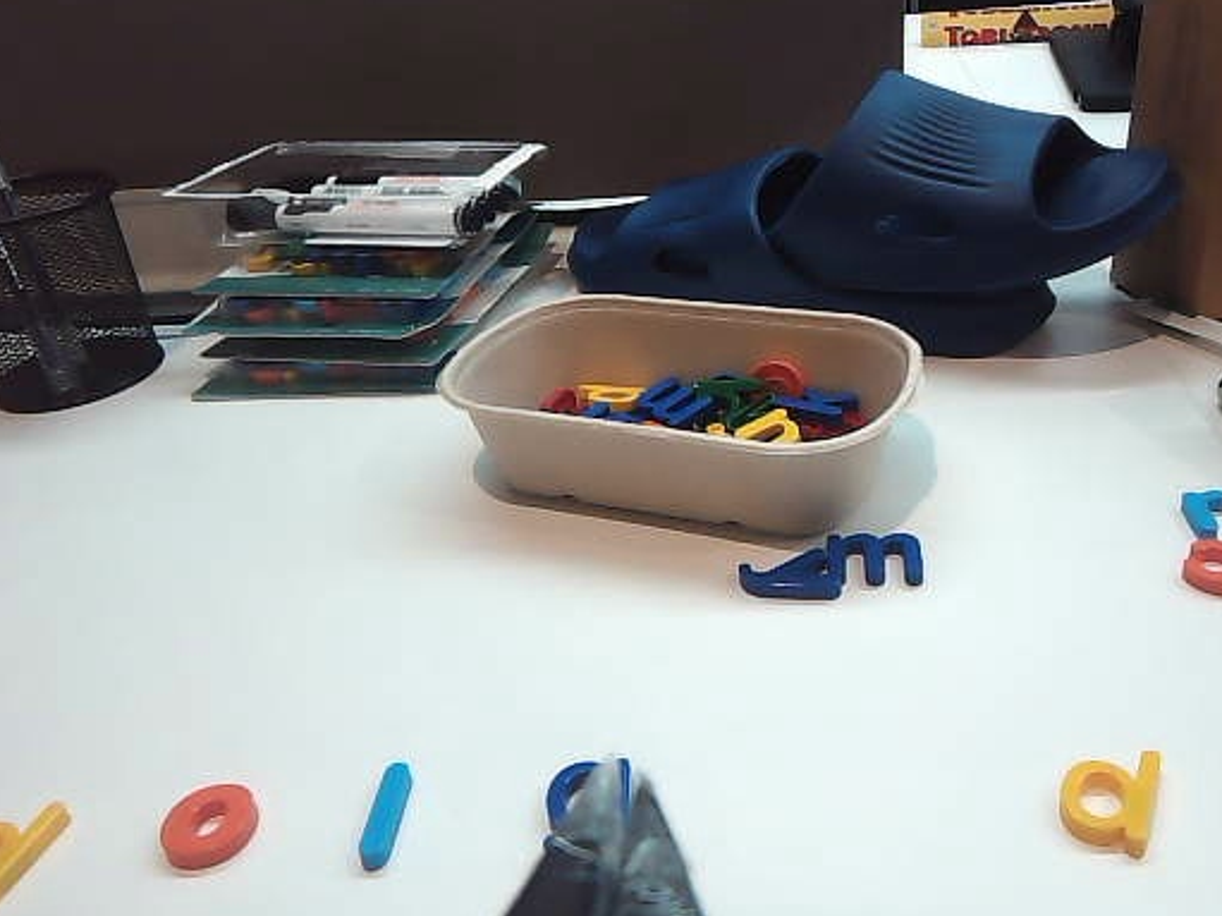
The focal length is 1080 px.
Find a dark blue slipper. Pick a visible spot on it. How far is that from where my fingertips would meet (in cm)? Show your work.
Where the fingertips would meet: pixel (620, 807), depth ≈ 9.6 cm
Dark blue slipper: pixel (943, 194), depth ≈ 49.5 cm
Forward = object depth - fingertip depth = 49.5 - 9.6 = 39.9 cm
Right of the fingertips ≈ 11.0 cm
Down from the fingertips ≈ -12.3 cm
Distance = √(forward² + right² + down²) = √(39.9² + 11.0² + (-12.3)²) = 43.2 cm
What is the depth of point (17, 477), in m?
0.488
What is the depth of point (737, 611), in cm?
36.9
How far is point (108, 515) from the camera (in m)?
0.453
